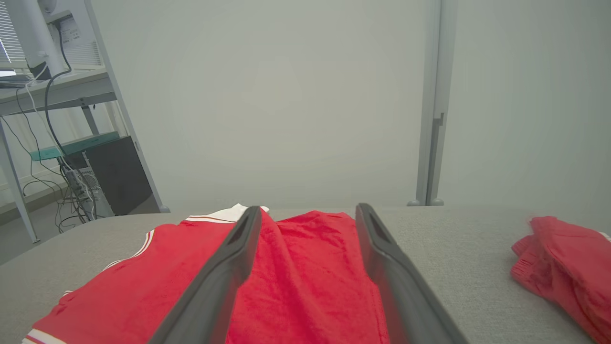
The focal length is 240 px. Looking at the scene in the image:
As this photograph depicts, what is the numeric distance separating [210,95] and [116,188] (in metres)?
1.192

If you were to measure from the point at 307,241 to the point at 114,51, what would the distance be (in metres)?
0.885

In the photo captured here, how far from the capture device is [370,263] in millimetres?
86

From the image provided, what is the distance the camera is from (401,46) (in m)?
0.592

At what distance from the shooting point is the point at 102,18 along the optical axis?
2.254ft

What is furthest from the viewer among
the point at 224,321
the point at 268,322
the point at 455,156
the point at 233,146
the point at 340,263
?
the point at 233,146

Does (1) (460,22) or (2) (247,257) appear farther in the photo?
(1) (460,22)

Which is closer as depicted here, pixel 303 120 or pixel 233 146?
pixel 303 120

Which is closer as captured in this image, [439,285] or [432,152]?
[439,285]

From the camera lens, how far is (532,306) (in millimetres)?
228

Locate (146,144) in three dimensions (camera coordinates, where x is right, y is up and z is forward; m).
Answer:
(-0.577, 0.175, 0.845)

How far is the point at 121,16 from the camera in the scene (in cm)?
67.6

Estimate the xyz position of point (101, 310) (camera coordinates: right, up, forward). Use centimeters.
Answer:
(-24.0, -14.0, 26.9)

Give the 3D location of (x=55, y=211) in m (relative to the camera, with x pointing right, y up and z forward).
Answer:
(-1.966, -0.149, 1.780)

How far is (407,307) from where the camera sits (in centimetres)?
6.2

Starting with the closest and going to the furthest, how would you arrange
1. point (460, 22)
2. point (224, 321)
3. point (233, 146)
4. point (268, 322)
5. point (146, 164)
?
point (224, 321), point (268, 322), point (460, 22), point (233, 146), point (146, 164)

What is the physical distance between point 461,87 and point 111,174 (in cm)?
181.9

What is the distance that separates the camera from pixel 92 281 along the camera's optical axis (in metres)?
0.319

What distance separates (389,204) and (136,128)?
916mm

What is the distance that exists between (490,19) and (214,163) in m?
0.873

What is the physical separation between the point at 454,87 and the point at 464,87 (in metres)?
0.024

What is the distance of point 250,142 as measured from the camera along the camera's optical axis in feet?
2.529

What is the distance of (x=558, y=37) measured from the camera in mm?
518
